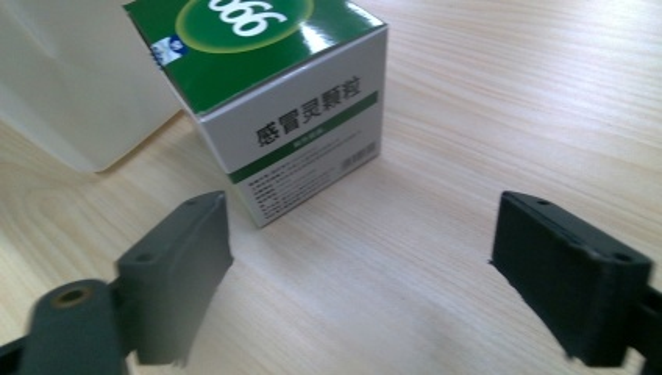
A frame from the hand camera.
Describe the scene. A green and white medicine box with Chinese writing stands on a light wood-grain surface. Part of a plain white object is at the upper left. Two dark gripper fingers reach in from the lower left and right.
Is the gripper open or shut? The gripper is open, with its two fingers wide apart.
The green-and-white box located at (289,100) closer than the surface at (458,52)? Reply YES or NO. YES
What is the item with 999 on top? It is a box of cold-remedy granules, labelled 感冒灵颗粒.
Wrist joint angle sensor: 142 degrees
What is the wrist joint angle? 142 degrees
